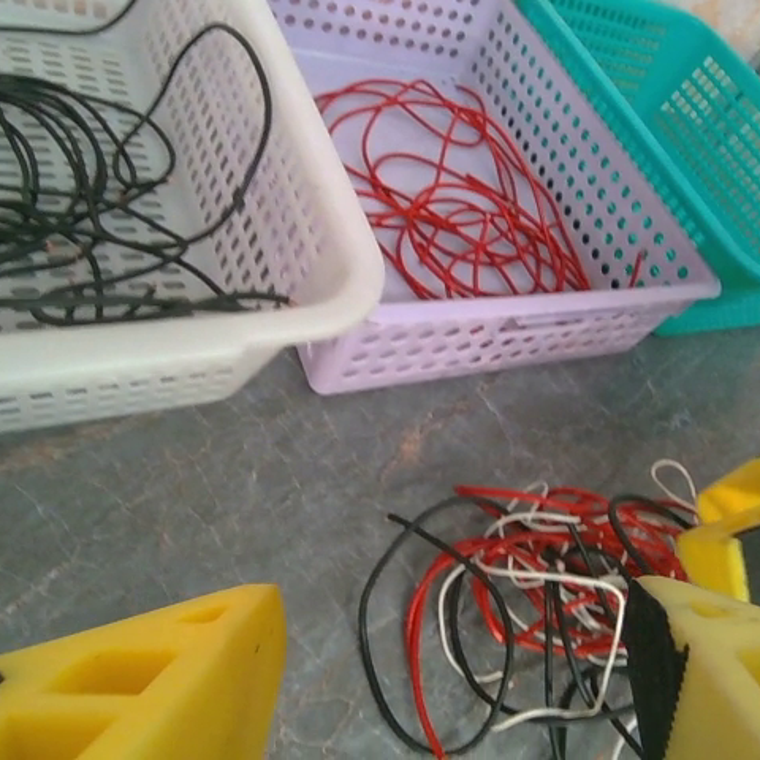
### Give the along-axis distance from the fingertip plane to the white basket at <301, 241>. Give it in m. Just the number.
0.183

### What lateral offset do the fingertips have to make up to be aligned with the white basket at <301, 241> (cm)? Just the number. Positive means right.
-6.2

